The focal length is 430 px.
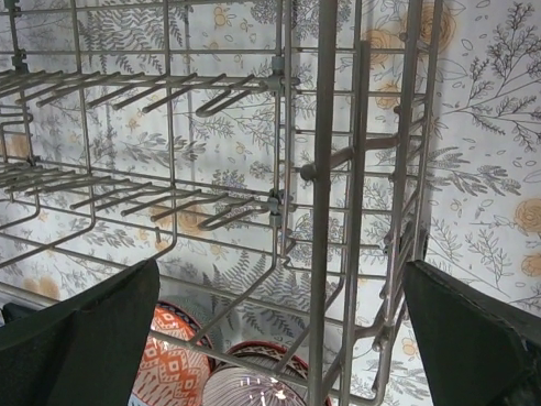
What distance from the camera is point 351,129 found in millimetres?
356

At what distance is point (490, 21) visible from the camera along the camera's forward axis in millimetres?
295

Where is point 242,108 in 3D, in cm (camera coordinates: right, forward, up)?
(-2.5, 40.0, 8.7)

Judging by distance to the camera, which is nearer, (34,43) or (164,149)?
(164,149)

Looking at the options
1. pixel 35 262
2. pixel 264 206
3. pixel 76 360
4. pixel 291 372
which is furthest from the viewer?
pixel 35 262

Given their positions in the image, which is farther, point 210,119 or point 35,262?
point 35,262

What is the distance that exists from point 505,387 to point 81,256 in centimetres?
54.0

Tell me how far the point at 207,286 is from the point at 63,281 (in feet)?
0.788

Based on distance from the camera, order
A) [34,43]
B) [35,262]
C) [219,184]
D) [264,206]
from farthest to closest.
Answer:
[35,262] → [34,43] → [219,184] → [264,206]

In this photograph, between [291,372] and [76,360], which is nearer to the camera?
[76,360]

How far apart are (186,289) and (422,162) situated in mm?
298

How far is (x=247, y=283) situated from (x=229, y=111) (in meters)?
0.177

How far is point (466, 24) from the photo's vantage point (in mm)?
302

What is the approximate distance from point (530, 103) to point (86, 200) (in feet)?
1.454

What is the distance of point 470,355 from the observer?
9.6 cm

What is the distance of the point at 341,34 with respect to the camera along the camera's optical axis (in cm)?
34.1

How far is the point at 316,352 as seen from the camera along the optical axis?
15.5cm

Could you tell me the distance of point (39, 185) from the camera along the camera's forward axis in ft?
1.663

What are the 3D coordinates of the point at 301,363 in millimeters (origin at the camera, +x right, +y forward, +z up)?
(28, 383, -141)

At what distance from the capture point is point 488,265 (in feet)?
1.127

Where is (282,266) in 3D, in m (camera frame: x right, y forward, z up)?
(0.012, 0.432, -0.063)

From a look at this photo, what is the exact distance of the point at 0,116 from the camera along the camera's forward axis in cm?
53.8

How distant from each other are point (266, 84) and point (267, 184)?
0.097 meters
